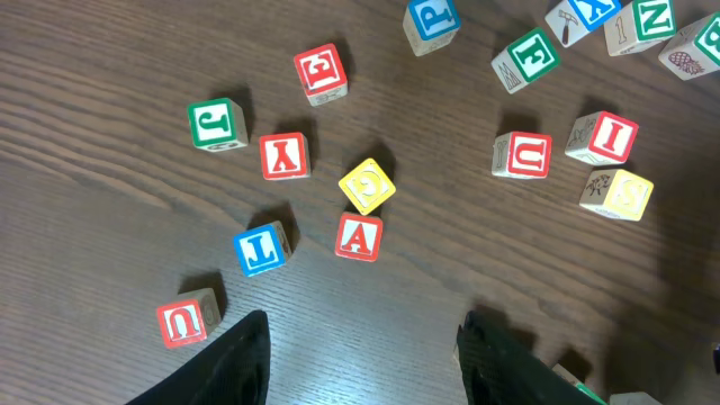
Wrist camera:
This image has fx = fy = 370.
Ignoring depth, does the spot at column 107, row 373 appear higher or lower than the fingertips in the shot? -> Lower
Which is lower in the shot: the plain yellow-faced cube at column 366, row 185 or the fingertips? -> The fingertips
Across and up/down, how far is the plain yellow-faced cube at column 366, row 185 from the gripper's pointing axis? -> Right: 3 millimetres and down: 29 millimetres
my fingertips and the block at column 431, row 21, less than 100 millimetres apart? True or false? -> False
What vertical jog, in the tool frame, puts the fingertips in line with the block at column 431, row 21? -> Up: 74 millimetres
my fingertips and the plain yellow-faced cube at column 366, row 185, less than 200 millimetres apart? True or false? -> True
